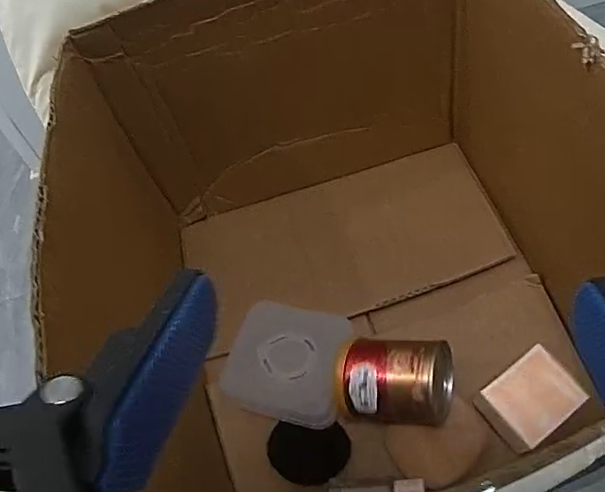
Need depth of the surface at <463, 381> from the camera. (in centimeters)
~36.5 centimeters.
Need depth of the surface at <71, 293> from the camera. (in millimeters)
~239 millimeters.
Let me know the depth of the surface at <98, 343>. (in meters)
~0.250 meters.
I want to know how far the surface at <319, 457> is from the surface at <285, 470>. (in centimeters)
~2.5 centimeters.
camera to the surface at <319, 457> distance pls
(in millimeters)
~352 millimeters.
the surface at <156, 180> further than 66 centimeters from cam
No.
